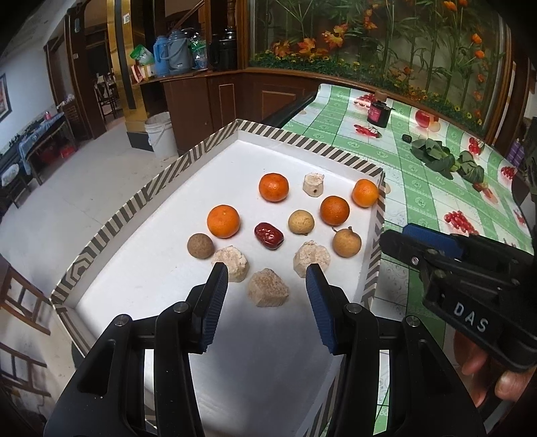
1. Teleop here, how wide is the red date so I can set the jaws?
The red date is roughly 18 millimetres across.
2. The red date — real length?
Based on the photo, the length of the red date is estimated at 27 millimetres.
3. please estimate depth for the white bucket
From the viewpoint of this photo, the white bucket is 1465 millimetres away.
